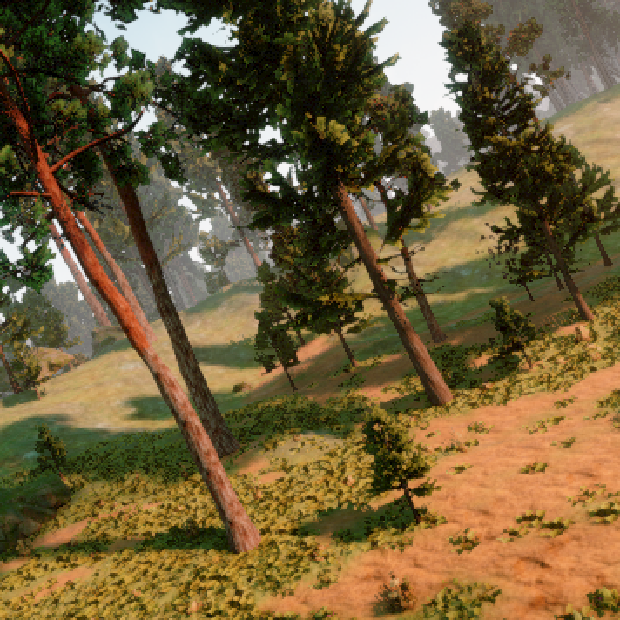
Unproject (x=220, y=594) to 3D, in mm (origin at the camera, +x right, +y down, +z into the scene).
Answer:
(-2604, 8108, 15273)

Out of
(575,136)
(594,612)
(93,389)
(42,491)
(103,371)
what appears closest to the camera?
(594,612)

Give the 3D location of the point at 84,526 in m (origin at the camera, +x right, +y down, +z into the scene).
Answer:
(-10.24, 9.81, 23.61)

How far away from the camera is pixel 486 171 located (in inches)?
1196

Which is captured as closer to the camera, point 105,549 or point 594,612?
point 594,612

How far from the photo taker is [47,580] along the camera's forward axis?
18.5m

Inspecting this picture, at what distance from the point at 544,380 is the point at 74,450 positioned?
28.9 m

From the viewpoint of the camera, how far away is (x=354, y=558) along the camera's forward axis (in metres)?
15.7

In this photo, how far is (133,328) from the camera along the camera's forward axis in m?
17.4

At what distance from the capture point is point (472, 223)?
63.3m

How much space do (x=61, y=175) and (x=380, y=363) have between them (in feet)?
75.5

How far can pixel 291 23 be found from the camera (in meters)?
24.8

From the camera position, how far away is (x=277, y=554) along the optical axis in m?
16.7

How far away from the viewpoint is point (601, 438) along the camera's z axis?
18.4 metres

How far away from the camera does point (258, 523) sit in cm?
1921

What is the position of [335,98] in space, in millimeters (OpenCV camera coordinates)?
(869, -8796, 24084)

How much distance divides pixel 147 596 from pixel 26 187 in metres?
50.5

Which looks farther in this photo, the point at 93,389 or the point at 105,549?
the point at 93,389

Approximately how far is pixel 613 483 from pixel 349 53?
60.3 ft

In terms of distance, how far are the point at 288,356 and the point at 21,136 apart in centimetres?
2405

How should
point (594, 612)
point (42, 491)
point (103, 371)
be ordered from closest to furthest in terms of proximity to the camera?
point (594, 612) → point (42, 491) → point (103, 371)

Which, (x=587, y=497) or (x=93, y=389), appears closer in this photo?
(x=587, y=497)

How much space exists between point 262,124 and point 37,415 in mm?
32503
